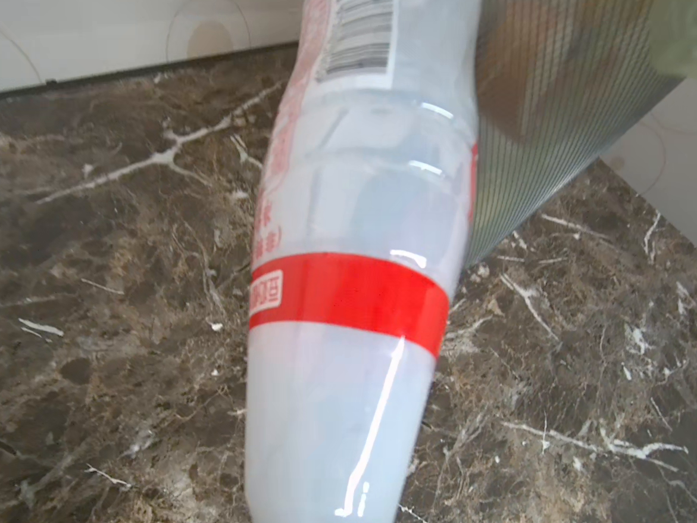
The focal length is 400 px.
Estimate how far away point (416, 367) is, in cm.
8.0
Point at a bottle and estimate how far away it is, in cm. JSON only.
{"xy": [368, 190], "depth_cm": 8.3}
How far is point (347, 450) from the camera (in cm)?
7.5
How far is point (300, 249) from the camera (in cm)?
8.4
